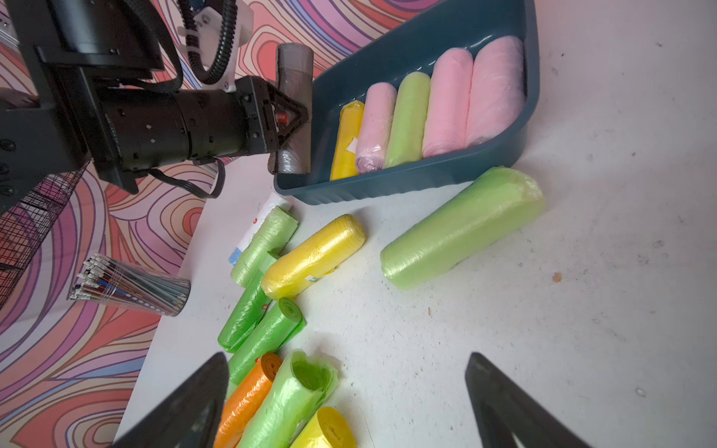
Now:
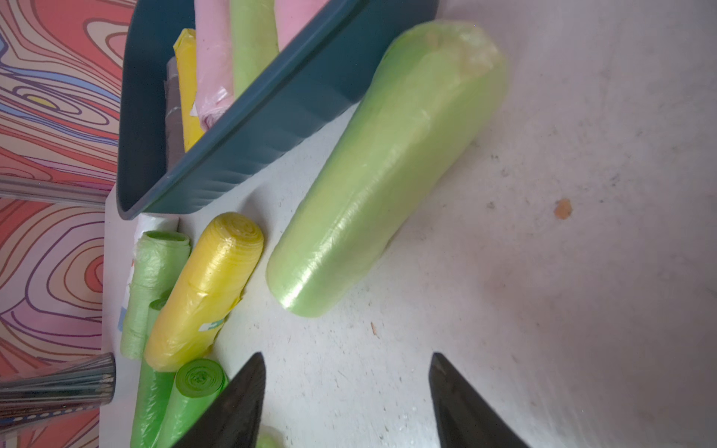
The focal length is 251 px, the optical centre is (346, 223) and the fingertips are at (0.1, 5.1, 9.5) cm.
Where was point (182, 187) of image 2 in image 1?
[327, 190]
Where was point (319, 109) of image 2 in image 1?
[437, 181]
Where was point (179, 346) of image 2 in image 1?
[288, 283]
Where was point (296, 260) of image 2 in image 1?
[407, 251]
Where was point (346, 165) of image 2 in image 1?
[451, 215]
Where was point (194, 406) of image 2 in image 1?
[284, 324]
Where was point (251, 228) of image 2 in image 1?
[361, 229]
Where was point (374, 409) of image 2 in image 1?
[416, 357]
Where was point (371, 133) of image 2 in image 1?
[470, 205]
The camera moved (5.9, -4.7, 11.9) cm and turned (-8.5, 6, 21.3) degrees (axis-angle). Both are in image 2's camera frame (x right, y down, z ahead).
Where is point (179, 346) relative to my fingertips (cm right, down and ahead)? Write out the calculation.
In image 1: (288, 283)
Lens distortion: small
With the camera's turn undone = (288, 283) rotated by (8.5, -6, -21.3) degrees = (281, 268)
Disparity in x = 281 - 179 = 102 px
Pixels from centre = 281 - 346 = -65 px
Depth = (focal length × move right - pixels from centre × move ahead) / disparity = (251 × 5.9 - (-65) × 11.9) / 102 = (1480.9 - (-773.5)) / 102 = 2254.4 / 102 = 22.1 cm
Right of the camera ≈ -14.6 cm
Down from the camera ≈ 10.1 cm
Offset = (right, down, depth) - fingertips = (-14.6, 10.1, 22.1) - (0.1, 5.1, 9.5) = (-14.7, 5.0, 12.6) cm
Between the fingers? no
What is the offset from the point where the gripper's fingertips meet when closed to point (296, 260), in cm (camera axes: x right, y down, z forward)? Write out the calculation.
In image 1: (407, 251)
Lens distortion: small
With the camera's turn undone = (407, 251) rotated by (8.5, -6, -21.3) degrees = (379, 195)
Disparity in x = 379 - 296 = 83 px
Pixels from centre = 379 - 346 = 33 px
Depth = (focal length × move right - pixels from centre × move ahead) / disparity = (251 × 5.9 - 33 × 11.9) / 83 = (1480.9 - 392.7) / 83 = 1088.2 / 83 = 13.1 cm
Right of the camera = (x - centre x) × depth / focal length = (296 - 346) × 13.1 / 251 = -2.6 cm
Down from the camera = (y - centre y) × depth / focal length = (260 - 223) × 13.1 / 251 = 1.9 cm
Offset = (right, down, depth) - fingertips = (-2.6, 1.9, 13.1) - (0.1, 5.1, 9.5) = (-2.7, -3.2, 3.6) cm
Between the fingers? no
